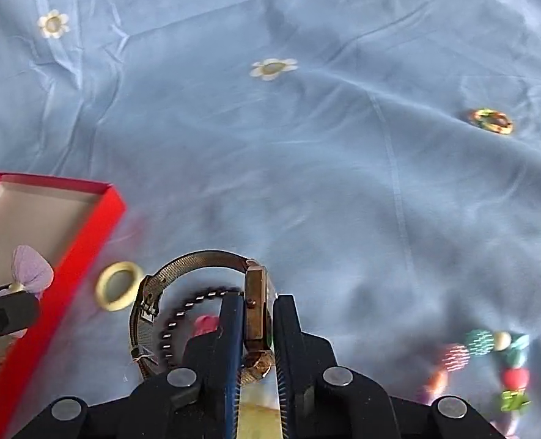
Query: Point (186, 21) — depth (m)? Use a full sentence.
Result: The range from the camera to point (186, 21) is 0.398m.
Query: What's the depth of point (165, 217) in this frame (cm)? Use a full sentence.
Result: From the viewpoint of this photo, point (165, 217) is 26.6cm away.
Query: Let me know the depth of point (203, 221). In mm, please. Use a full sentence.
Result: Seen from the camera, point (203, 221) lies at a depth of 251mm.
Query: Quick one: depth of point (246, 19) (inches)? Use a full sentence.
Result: The camera is separated from point (246, 19) by 14.9in.
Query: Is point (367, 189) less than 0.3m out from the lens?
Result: yes
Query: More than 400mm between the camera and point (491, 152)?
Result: no
